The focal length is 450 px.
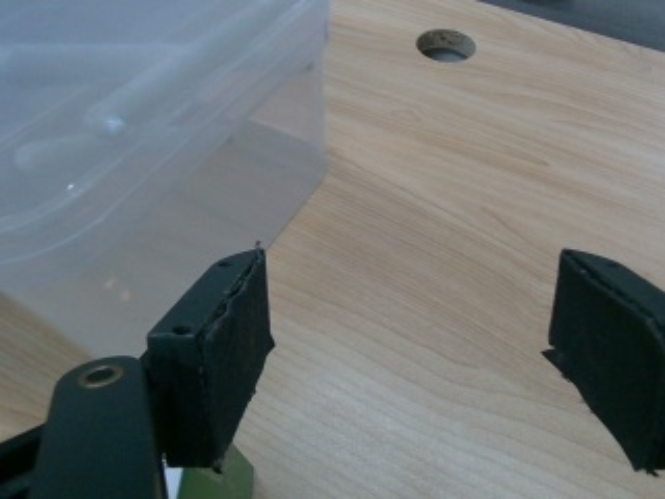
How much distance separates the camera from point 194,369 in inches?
2.70

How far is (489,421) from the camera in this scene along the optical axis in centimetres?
19.5

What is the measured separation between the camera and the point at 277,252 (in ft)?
0.83

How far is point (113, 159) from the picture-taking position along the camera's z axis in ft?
0.46

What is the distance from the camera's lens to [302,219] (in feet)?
0.88

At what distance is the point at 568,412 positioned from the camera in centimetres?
19.5

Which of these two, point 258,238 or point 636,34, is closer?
point 258,238

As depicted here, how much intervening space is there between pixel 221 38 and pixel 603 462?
22.7 centimetres

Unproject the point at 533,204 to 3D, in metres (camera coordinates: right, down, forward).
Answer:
(0.122, -0.027, 0.265)

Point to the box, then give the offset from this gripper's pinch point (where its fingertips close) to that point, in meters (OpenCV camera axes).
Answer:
[142,136], offset (-0.078, -0.042, 0.035)

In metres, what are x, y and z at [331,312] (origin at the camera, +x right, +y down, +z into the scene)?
(0.000, 0.032, 0.230)

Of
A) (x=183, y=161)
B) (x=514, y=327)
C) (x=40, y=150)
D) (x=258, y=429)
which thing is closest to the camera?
(x=40, y=150)

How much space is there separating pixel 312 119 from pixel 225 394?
198mm

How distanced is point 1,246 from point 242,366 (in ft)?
0.29

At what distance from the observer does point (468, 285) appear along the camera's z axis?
23.5cm

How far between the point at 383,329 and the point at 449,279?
0.05 meters

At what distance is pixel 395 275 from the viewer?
0.24m
